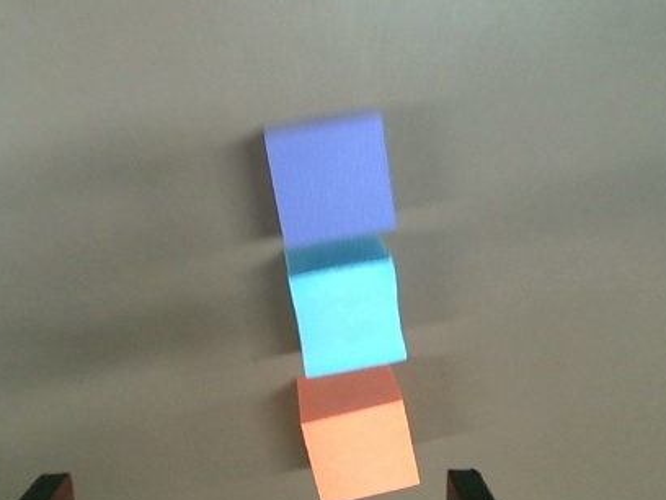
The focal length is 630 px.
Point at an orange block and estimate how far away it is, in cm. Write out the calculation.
Location: (355, 419)
Edge pixels: (306, 443), (407, 422)
Size in the image = sqrt((407 - 306)**2 + (443 - 422)**2) = 103 px
True size ~ 6.1 cm
Depth = focal length * true size / size in the image = 630 * 6.1 / 103 = 37.3 cm
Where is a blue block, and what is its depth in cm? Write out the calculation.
Location: (343, 281)
Edge pixels: (296, 314), (397, 297)
Size in the image = sqrt((397 - 296)**2 + (314 - 297)**2) = 102 px
True size ~ 5.8 cm
Depth = focal length * true size / size in the image = 630 * 5.8 / 102 = 35.8 cm
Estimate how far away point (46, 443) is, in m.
0.432
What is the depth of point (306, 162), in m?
0.324
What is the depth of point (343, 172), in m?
0.327
